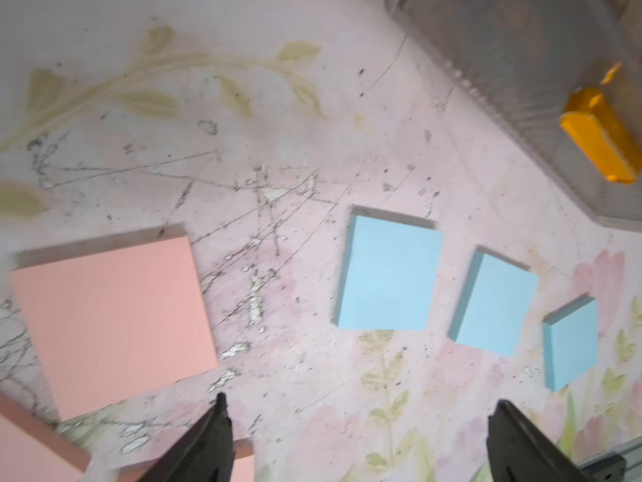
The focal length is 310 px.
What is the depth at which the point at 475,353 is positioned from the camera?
0.921 feet

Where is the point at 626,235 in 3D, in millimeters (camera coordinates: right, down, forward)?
(367, -6, 333)

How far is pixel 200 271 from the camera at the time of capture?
0.202 meters

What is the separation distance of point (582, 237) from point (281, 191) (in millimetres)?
324

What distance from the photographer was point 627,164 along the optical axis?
116mm

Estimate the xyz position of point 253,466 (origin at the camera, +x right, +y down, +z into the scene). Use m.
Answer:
(-0.043, 0.140, 0.216)

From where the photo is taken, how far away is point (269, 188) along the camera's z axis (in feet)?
0.676

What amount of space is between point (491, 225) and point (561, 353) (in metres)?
0.169

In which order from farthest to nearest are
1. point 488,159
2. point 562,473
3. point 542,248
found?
1. point 542,248
2. point 488,159
3. point 562,473

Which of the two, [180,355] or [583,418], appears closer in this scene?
[180,355]

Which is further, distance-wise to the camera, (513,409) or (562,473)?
(513,409)

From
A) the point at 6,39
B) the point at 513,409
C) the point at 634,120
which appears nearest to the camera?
the point at 513,409

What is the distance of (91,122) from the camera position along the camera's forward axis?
0.176m

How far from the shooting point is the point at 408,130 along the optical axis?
0.229 meters

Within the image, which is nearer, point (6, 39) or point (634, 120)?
point (634, 120)

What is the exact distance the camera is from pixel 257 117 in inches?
7.80

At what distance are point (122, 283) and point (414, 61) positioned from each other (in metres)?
0.228

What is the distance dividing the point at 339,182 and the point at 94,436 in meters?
0.200

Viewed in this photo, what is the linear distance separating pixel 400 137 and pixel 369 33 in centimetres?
6.7

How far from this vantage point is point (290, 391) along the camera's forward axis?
228 millimetres

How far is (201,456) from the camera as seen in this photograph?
0.282 feet

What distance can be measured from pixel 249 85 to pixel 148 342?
14.9cm

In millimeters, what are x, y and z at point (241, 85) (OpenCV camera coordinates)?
(-45, -85, 193)
